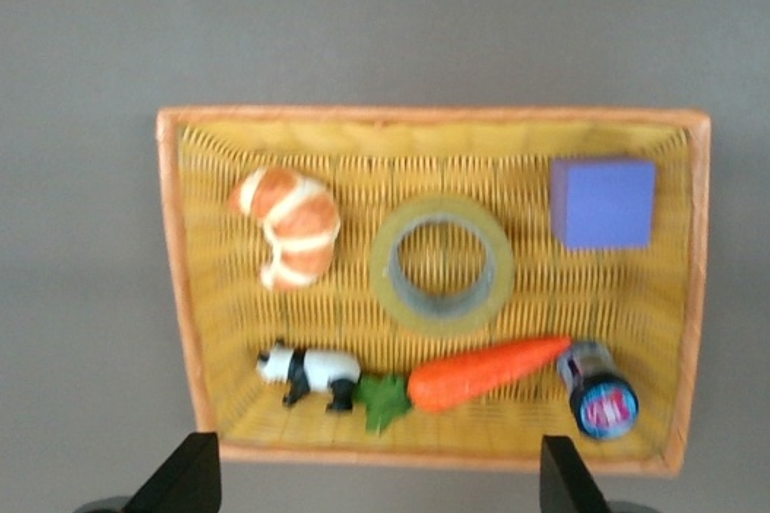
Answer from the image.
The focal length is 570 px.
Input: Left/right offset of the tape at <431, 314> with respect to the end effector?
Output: Right: 0.9 inches.
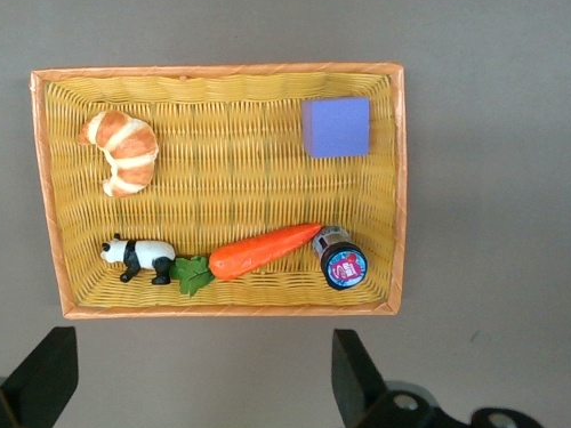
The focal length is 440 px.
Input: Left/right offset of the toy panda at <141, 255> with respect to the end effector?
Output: Left: 3.9 inches.
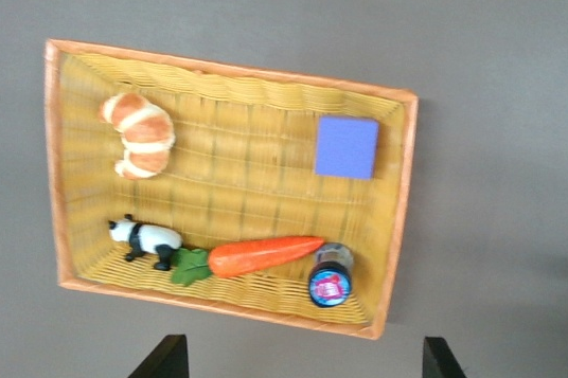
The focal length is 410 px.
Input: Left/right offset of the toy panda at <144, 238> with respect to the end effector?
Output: Left: 8.6 inches.
